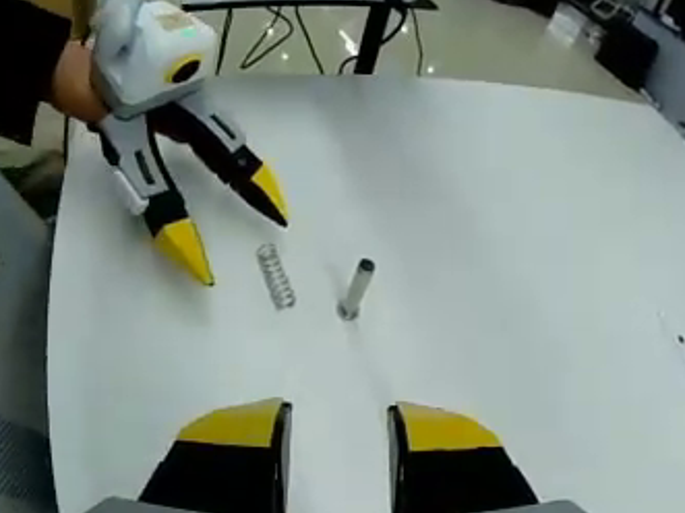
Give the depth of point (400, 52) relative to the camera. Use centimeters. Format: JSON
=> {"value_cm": 254.9}
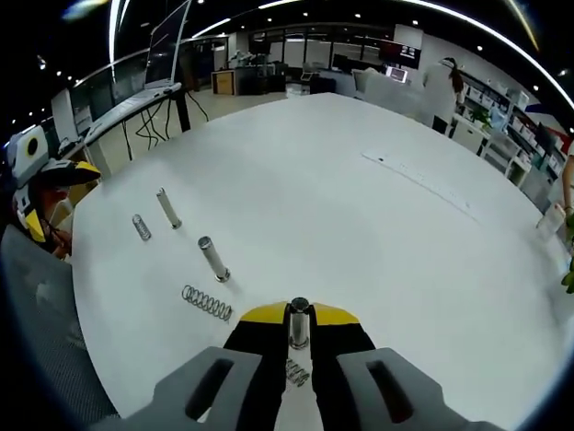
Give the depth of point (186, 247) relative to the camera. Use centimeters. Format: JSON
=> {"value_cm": 21.0}
